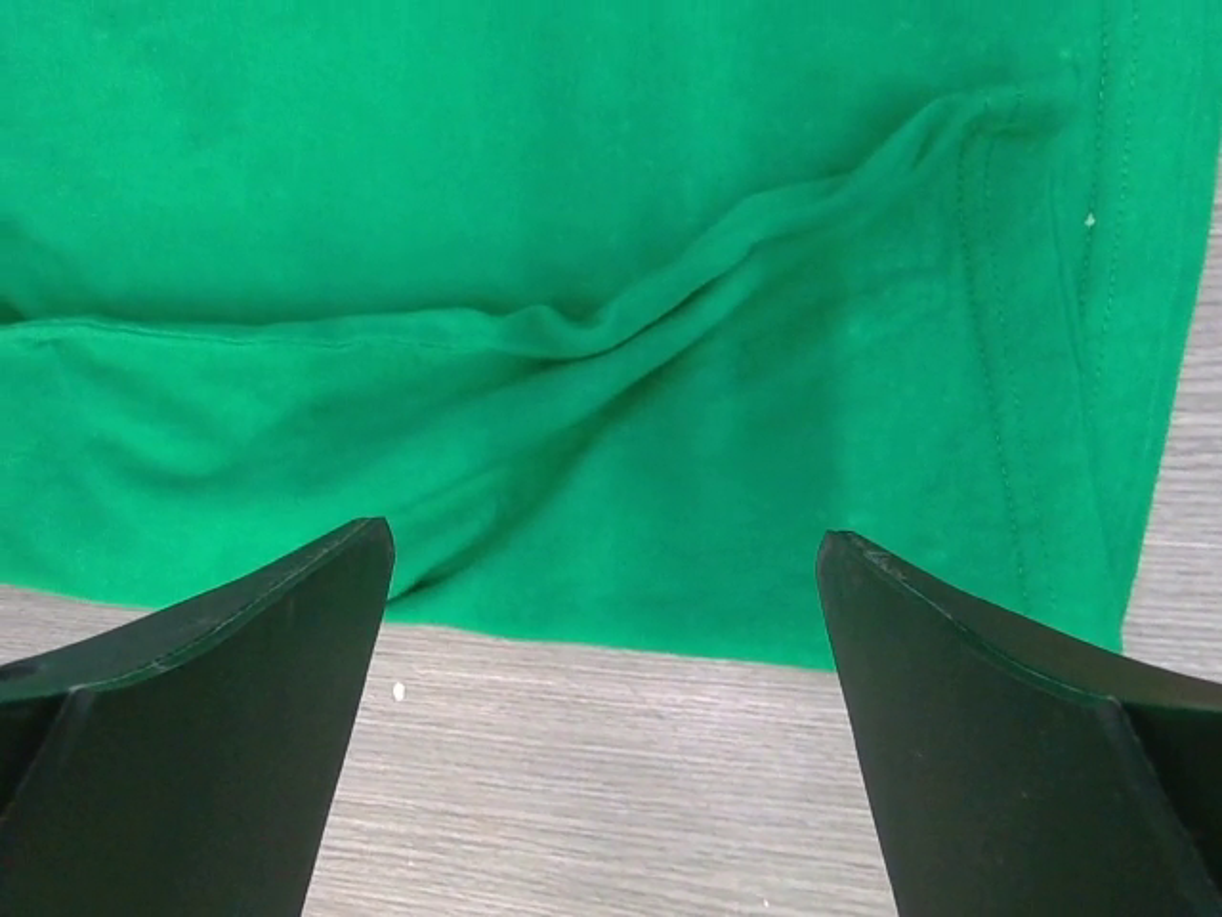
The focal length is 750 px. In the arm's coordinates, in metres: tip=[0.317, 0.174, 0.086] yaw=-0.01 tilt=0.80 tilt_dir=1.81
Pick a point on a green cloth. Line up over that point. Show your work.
Green cloth: at (625, 297)
Where the gripper would land: (663, 496)
Gap right in the image ≈ -0.012 m
Gap up in the image ≈ 0.057 m
Image right, in the arm's axes = (cos(yaw), sin(yaw)) = (cos(-0.01), sin(-0.01)) = (1.000, -0.010)
Image up, in the arm's axes = (-sin(yaw), cos(yaw)) = (0.010, 1.000)
Move = gap right × image right + gap up × image up = -0.012 × (1.000, -0.010) + 0.057 × (0.010, 1.000) = (-0.011, 0.057) m
Target = tip + move = (0.317, 0.174) + (-0.011, 0.057) = (0.306, 0.231) m
Distance to move = √((-0.011)² + 0.057²) = 0.058 m
Lined up before moving (within 0.02 m)? 0.058 ≥ 0.02, so no
